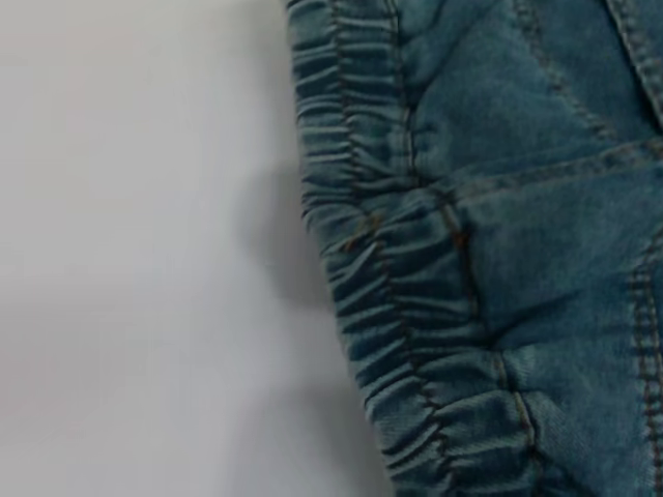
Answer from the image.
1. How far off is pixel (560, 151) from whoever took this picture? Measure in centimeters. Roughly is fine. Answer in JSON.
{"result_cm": 28}
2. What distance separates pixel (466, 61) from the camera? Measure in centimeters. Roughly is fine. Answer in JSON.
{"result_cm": 31}
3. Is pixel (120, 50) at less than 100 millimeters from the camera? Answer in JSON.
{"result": false}
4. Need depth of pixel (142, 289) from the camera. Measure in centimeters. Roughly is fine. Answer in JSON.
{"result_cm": 29}
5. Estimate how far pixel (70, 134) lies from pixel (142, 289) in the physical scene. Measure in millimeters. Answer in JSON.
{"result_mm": 90}
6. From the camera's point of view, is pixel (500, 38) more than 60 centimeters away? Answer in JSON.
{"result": false}
